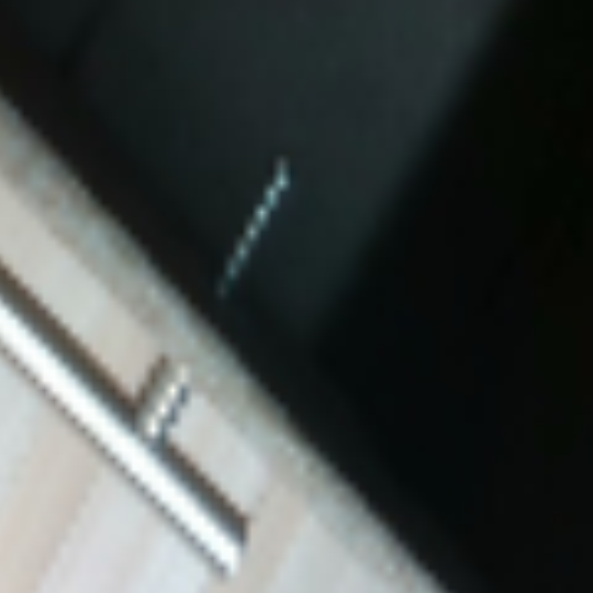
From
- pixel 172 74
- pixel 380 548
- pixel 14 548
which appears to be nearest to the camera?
pixel 380 548

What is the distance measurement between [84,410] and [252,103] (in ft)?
0.39

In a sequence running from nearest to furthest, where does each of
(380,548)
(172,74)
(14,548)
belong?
(380,548) < (172,74) < (14,548)

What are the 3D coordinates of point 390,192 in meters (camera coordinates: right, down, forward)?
(0.029, -0.024, 0.382)

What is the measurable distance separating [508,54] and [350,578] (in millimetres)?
311

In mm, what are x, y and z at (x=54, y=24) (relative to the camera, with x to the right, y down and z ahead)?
(-68, -57, 347)

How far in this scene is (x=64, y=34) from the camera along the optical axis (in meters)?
0.35

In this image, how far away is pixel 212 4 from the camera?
35.7 centimetres

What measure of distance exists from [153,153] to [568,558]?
0.481 ft

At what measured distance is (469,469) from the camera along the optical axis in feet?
1.16

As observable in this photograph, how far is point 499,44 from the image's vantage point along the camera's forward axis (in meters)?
0.38

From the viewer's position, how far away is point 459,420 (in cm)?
36.7

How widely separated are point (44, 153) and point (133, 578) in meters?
0.47

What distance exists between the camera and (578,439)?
0.33 m

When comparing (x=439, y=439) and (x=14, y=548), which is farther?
(x=14, y=548)

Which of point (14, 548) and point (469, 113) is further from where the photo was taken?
point (14, 548)

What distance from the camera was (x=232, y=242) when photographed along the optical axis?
1.215 feet

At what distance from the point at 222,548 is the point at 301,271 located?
110 mm

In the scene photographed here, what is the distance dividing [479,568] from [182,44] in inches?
5.53

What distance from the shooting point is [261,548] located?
2.045ft

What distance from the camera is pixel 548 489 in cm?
32.6

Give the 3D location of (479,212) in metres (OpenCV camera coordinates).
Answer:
(0.058, -0.020, 0.386)

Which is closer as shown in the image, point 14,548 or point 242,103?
point 242,103
